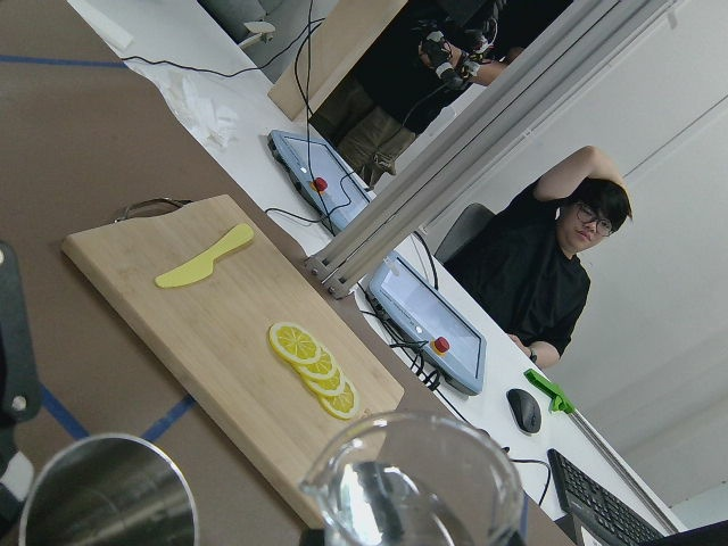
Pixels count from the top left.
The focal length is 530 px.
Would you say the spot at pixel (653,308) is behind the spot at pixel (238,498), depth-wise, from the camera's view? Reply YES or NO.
YES
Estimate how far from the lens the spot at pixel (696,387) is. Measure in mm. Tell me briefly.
I'd estimate 2330 millimetres.
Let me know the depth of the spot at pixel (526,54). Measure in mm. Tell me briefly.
Looks like 544 millimetres.
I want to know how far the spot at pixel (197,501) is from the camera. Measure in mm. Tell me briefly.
I'd estimate 389 millimetres.
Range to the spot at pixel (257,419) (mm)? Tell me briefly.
Roughly 454 millimetres from the viewpoint.
